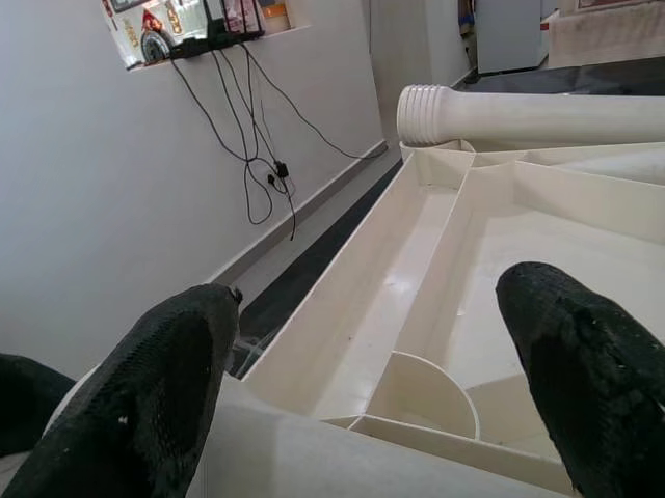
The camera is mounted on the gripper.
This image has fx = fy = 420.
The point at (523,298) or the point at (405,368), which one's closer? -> the point at (523,298)
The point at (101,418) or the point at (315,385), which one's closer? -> the point at (101,418)
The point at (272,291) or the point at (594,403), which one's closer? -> the point at (594,403)
